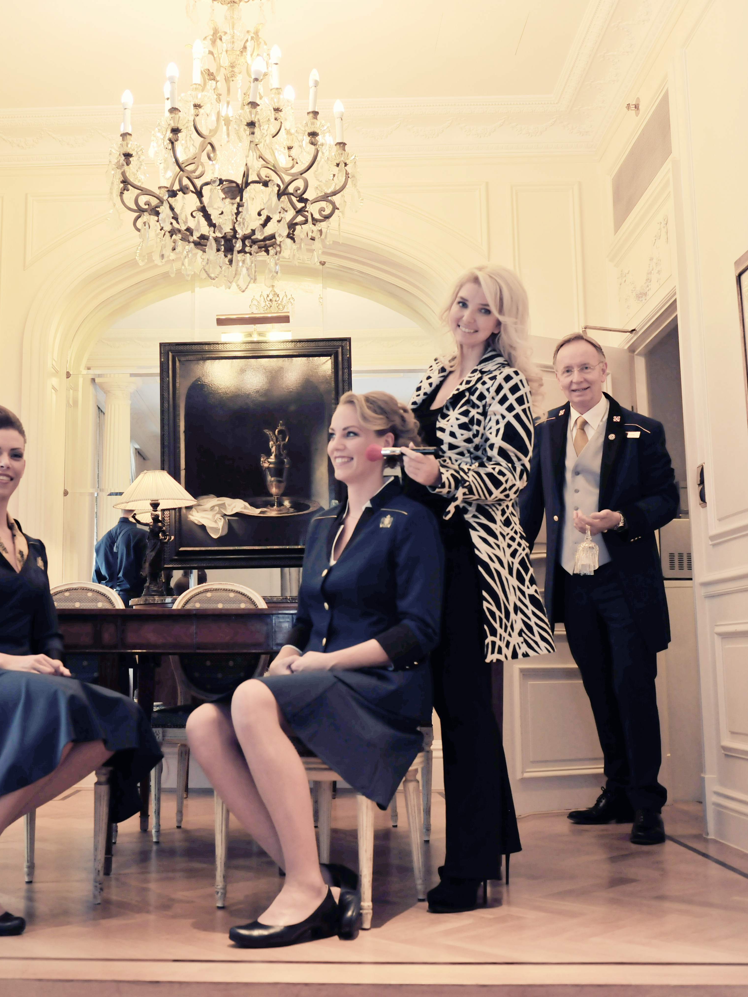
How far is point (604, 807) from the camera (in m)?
4.559
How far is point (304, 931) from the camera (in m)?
2.595
